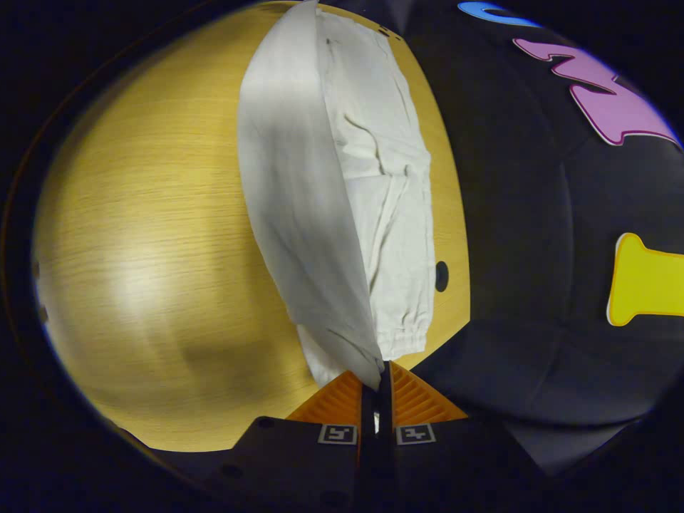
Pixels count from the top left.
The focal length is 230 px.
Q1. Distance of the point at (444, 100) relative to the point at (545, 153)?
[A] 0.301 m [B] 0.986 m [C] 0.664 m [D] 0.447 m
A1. A

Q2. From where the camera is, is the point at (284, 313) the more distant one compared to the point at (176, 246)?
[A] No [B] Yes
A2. B

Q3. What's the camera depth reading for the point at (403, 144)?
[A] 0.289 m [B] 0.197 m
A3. A

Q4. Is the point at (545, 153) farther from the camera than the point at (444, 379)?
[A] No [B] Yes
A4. A

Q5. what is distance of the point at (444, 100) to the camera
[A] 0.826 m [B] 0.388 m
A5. B

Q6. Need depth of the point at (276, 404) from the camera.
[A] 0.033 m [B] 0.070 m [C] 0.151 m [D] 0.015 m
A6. C

